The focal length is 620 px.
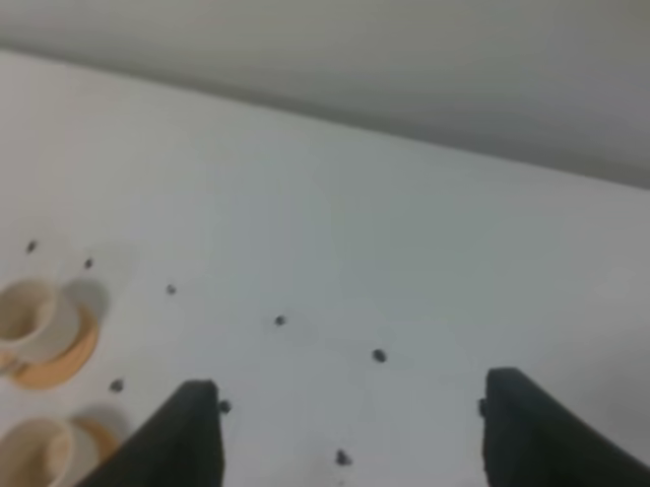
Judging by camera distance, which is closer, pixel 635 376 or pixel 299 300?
pixel 635 376

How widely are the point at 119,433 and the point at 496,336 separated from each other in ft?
0.85

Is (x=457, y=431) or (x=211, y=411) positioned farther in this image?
(x=457, y=431)

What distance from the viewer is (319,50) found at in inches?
21.05

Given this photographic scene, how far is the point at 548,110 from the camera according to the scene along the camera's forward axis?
0.49 metres

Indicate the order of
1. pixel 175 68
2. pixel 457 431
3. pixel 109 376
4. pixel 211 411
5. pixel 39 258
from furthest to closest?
pixel 175 68, pixel 39 258, pixel 109 376, pixel 457 431, pixel 211 411

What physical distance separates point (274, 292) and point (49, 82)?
368 mm

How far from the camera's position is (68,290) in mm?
487

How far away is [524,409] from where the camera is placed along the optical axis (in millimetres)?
97

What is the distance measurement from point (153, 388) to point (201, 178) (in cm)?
18.7

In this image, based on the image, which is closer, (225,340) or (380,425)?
(380,425)

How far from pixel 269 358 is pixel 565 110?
0.961 feet

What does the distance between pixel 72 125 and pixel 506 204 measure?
0.41 meters

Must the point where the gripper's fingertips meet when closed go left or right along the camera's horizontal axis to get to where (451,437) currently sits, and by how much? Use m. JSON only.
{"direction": "right", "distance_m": 0.073}

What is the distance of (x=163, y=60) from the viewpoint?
0.63 meters

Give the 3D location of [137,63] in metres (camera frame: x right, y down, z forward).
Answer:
(-0.198, -0.190, 0.652)

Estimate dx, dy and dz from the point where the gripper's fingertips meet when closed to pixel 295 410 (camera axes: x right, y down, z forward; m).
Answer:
(-0.023, 0.078, 0.284)

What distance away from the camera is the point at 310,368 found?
1.370 feet

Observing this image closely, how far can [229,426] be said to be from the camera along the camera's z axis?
0.41 m

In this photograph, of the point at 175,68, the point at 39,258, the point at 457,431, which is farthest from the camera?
the point at 175,68

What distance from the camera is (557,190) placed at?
0.46 metres

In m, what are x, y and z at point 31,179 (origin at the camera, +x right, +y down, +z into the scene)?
(-0.266, -0.060, 0.564)

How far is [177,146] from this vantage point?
558mm

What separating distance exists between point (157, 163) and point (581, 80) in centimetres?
35.1

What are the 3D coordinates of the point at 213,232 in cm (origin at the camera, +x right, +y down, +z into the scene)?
(-9.1, -1.0, 49.6)

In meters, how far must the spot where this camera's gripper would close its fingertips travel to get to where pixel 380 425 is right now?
0.28

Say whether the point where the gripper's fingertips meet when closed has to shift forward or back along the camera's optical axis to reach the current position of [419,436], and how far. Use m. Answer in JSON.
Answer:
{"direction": "forward", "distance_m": 0.261}
